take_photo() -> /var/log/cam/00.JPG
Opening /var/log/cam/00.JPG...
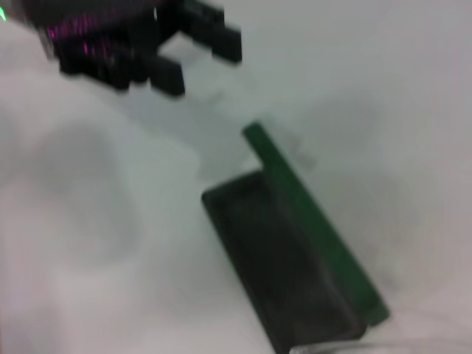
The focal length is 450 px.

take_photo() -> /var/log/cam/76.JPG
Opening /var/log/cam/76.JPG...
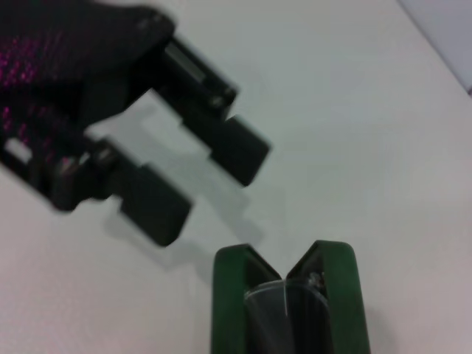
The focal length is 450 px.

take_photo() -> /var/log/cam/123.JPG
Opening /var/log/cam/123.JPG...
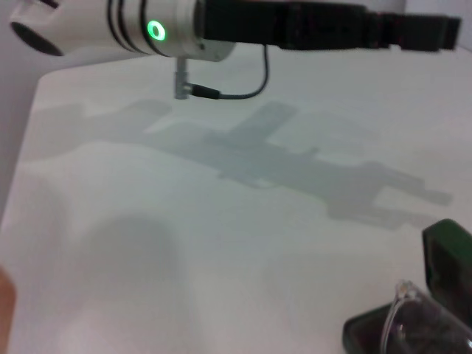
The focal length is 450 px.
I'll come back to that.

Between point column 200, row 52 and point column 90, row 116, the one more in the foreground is point column 200, row 52.
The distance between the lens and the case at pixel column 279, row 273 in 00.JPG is 342 millimetres.
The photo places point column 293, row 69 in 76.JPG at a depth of 420 millimetres.
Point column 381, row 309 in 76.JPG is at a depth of 308 millimetres.
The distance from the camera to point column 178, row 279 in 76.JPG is 286 millimetres.
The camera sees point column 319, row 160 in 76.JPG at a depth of 365 millimetres.
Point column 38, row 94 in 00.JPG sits 488 millimetres from the camera.
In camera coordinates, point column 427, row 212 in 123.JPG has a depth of 376 millimetres.
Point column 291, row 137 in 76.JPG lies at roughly 372 millimetres from the camera.
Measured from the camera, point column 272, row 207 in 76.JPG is 330 millimetres away.
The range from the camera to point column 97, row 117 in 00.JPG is 460 millimetres.
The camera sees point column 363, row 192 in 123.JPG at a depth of 401 millimetres.
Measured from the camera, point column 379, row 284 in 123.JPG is 318 millimetres away.
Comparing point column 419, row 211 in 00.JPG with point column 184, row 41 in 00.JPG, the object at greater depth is point column 184, row 41 in 00.JPG.
